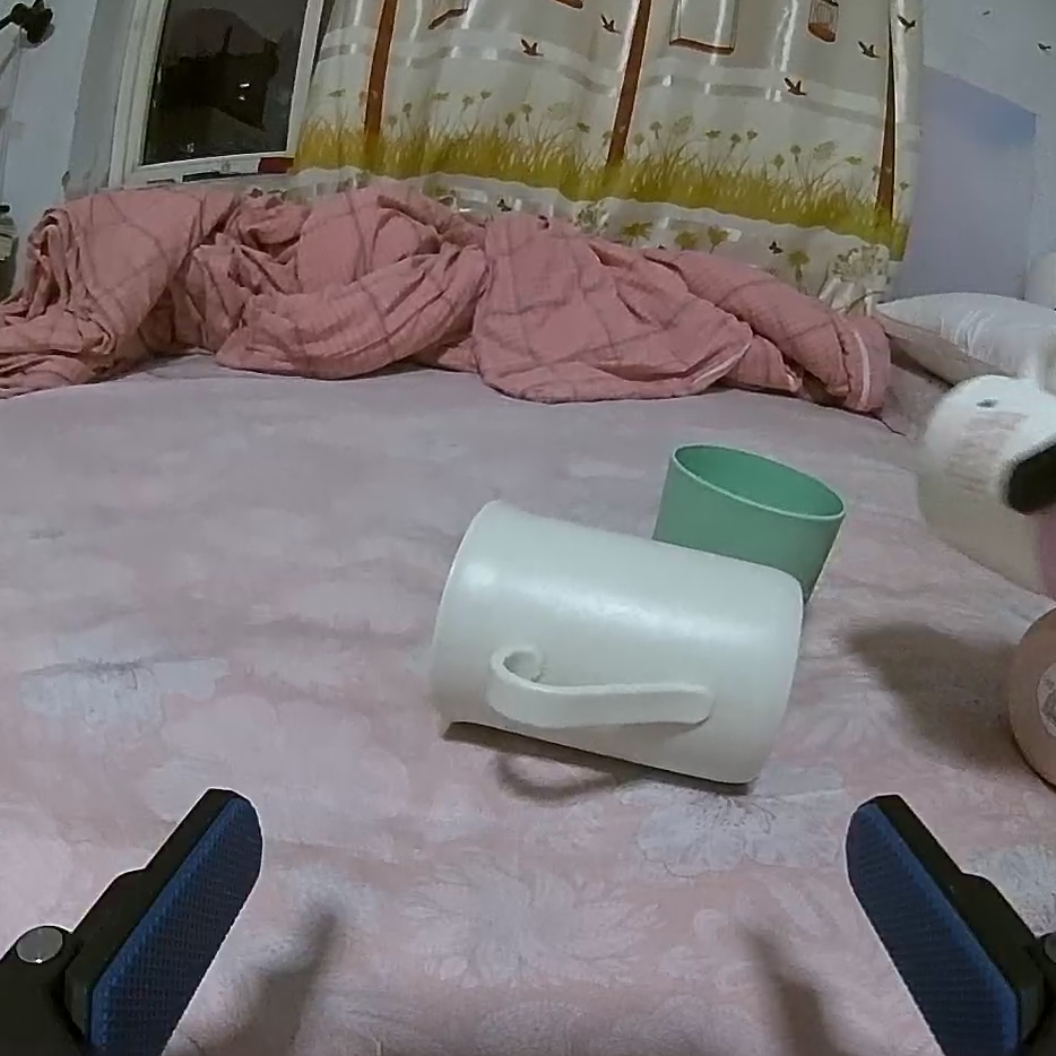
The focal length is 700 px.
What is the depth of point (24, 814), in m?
0.161
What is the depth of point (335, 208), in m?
0.909
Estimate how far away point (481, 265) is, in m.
0.967
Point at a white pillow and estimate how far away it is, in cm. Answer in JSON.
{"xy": [957, 338], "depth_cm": 92.0}
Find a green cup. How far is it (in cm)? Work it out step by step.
Position in the image: (724, 501)
Endpoints: (666, 480), (832, 546)
Size in the image = √((832 − 666)² + (546 − 480)²) = 179 px
True size ≈ 8.3 cm
Depth = focal length × true size ÷ size in the image = 700 × 8.3 ÷ 179 = 32.5 cm
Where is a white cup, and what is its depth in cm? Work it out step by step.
Position in the image: (637, 649)
Endpoints: (440, 605), (792, 681)
Size in the image = √((792 − 440)² + (681 − 605)²) = 360 px
True size ≈ 11.0 cm
Depth = focal length × true size ÷ size in the image = 700 × 11.0 ÷ 360 = 21.4 cm
